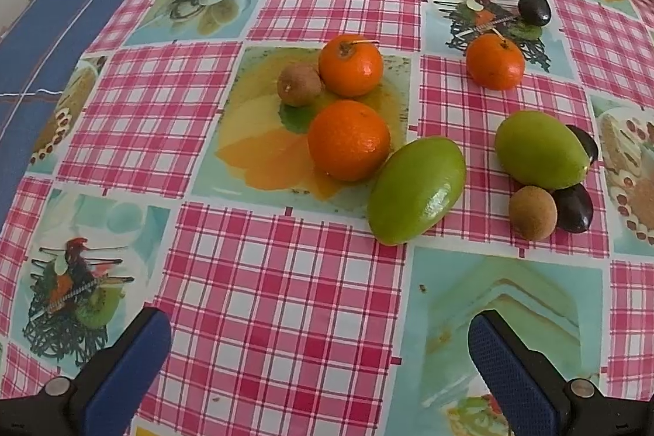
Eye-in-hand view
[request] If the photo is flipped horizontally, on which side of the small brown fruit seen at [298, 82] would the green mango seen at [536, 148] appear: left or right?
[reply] Left
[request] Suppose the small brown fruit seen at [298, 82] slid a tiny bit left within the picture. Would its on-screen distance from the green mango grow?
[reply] Yes
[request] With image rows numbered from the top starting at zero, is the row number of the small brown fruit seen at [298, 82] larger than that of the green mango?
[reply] No
